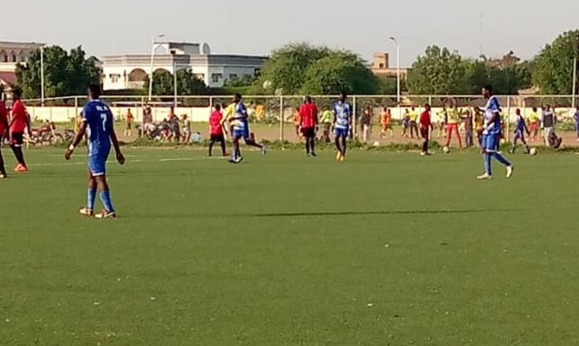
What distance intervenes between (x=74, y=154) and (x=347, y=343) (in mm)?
28124

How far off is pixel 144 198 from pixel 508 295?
963 centimetres

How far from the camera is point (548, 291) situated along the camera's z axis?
29.7 feet

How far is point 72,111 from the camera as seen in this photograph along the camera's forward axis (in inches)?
2309

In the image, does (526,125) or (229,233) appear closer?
(229,233)

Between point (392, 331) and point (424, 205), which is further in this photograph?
point (424, 205)

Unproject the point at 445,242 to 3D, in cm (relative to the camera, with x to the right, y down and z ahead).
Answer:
(171, 76, 1201)

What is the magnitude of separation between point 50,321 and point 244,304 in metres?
1.50

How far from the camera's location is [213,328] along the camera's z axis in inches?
301

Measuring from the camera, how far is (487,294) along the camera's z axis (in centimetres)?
892

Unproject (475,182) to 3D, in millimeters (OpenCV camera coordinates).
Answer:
(3562, 188, 21045)

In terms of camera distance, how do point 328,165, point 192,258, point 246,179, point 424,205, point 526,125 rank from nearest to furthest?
point 192,258 < point 424,205 < point 246,179 < point 328,165 < point 526,125

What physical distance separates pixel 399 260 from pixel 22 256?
3735mm

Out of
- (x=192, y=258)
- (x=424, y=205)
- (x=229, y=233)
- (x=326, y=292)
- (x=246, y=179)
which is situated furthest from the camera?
(x=246, y=179)

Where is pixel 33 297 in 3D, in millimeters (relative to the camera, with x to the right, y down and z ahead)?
(-2050, 1000, 8790)

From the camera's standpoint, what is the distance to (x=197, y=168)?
26.3 meters

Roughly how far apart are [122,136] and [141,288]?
1638 inches

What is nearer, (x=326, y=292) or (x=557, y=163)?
(x=326, y=292)

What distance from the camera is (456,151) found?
3709 cm

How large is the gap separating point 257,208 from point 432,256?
536 cm

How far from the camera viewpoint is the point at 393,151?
122 ft

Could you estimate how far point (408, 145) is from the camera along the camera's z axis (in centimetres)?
3869

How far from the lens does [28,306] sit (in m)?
8.45
